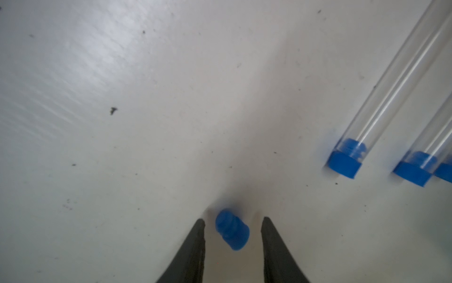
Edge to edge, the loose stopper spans 1.6 cm.
